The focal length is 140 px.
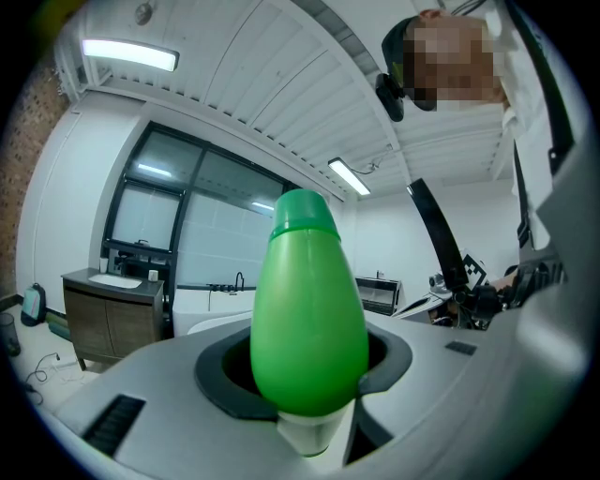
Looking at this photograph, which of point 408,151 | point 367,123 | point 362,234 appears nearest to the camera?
point 367,123

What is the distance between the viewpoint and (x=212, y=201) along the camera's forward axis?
1762 millimetres

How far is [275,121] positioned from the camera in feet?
5.21

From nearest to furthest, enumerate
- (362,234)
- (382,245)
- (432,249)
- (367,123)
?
1. (367,123)
2. (432,249)
3. (382,245)
4. (362,234)

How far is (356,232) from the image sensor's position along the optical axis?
3244 millimetres

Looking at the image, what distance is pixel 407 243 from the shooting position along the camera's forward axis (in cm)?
243.3

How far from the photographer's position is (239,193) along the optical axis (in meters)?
2.05

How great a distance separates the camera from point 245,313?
1193 millimetres

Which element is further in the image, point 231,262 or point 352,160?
point 352,160

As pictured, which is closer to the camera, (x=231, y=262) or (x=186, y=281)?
(x=186, y=281)

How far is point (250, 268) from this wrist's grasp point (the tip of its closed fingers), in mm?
2196

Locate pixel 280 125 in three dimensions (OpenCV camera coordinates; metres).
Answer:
(-0.283, -1.576, 1.654)

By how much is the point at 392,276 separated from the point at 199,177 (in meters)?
3.74

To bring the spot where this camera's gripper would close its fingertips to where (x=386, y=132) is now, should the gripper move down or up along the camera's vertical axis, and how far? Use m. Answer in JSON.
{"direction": "up", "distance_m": 1.326}

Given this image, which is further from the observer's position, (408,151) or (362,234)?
(362,234)

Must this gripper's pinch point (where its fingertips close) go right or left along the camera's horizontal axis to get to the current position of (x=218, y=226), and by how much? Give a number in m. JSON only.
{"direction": "left", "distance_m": 1.158}

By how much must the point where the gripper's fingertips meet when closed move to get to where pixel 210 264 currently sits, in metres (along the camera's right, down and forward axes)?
(-1.235, 0.306, 1.606)

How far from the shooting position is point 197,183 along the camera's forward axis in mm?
1613

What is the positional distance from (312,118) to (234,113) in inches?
41.19

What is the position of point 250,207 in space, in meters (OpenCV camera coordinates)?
(-0.804, -0.492, 2.168)

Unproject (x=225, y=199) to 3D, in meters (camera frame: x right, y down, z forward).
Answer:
(-1.105, -0.574, 1.892)

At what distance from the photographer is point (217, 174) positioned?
5.951 ft

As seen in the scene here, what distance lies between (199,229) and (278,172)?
1.63m

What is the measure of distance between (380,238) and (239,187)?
9.502 ft

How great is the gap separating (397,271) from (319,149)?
2.70m

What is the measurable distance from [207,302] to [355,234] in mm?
3117

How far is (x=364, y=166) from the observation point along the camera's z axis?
7.553ft
